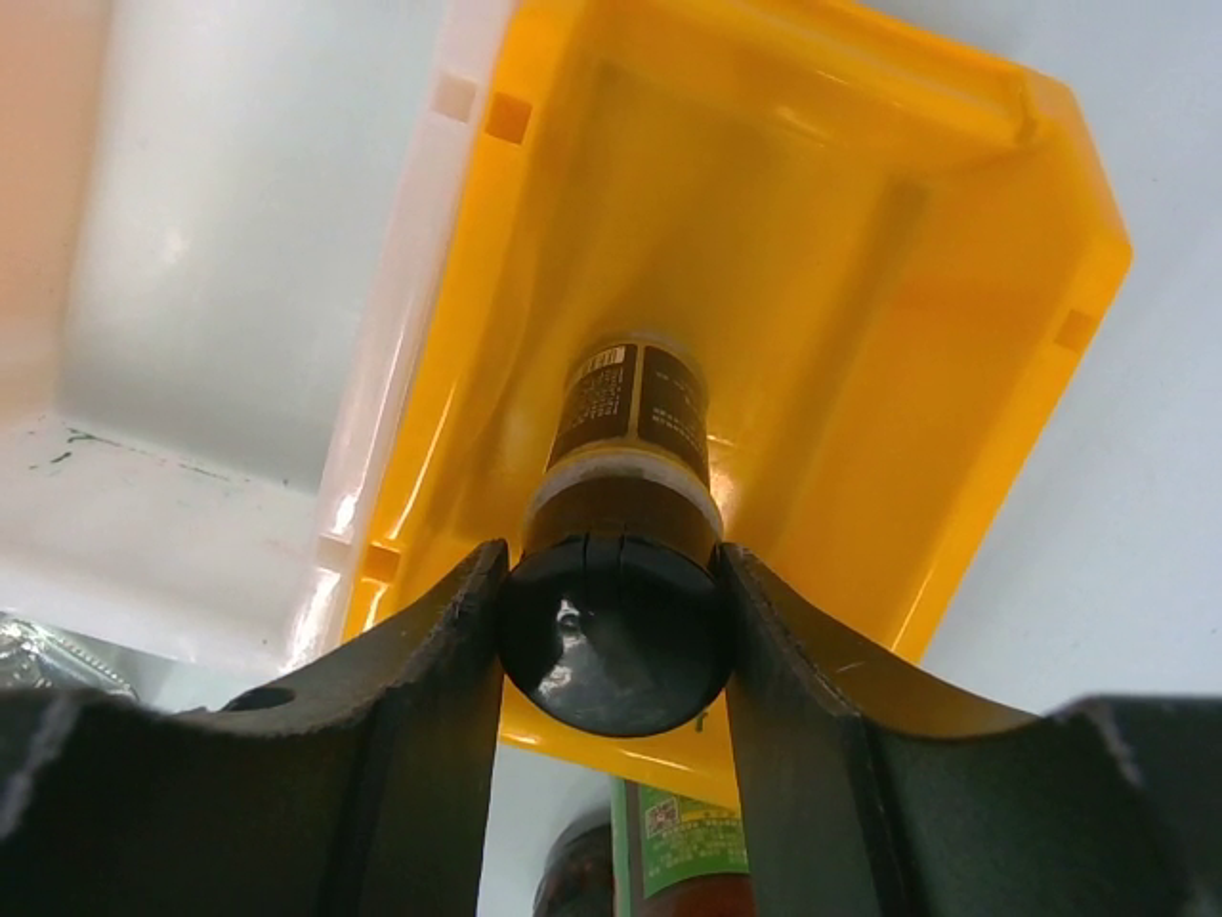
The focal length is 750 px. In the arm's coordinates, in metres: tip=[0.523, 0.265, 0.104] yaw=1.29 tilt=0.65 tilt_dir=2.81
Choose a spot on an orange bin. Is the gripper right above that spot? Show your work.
Orange bin: at (842, 201)
Spot straight below the gripper: (613, 548)
Error right in the image ≈ 0.067 m
Error up in the image ≈ 0.074 m
Image right, in the arm's axes = (cos(yaw), sin(yaw)) = (cos(1.29), sin(1.29)) = (0.277, 0.961)
Image up, in the arm's axes = (-sin(yaw), cos(yaw)) = (-0.961, 0.277)
Move = error right × image right + error up × image up = 0.067 × (0.277, 0.961) + 0.074 × (-0.961, 0.277) = (-0.053, 0.085) m
New position = tip + move = (0.523, 0.265) + (-0.053, 0.085) = (0.470, 0.350) m
Length of the move = √((-0.053)² + 0.085²) = 0.100 m
Lined up (within 0.02 m)? 0.100 ≥ 0.02, so no
